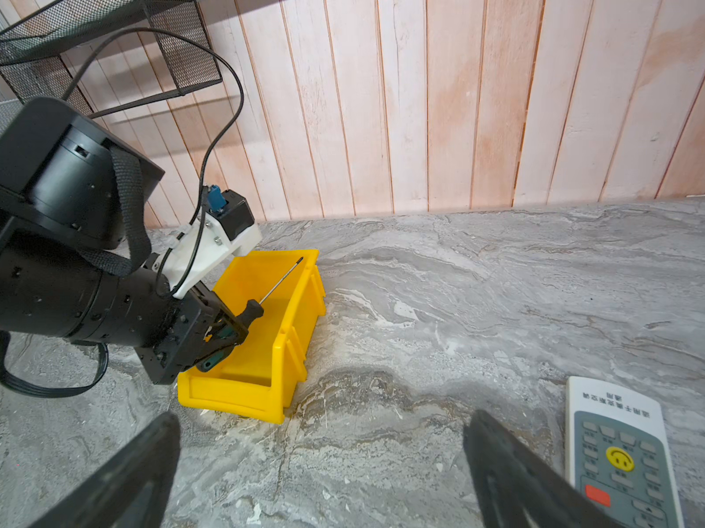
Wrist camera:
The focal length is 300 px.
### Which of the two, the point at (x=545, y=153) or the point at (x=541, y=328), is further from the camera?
the point at (x=545, y=153)

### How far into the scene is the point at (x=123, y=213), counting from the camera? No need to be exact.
16 cm

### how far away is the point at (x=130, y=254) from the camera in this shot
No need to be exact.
17 cm

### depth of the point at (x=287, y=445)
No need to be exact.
28 cm

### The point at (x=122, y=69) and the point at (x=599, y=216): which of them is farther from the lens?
the point at (x=122, y=69)

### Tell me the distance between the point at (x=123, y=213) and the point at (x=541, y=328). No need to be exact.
39 cm

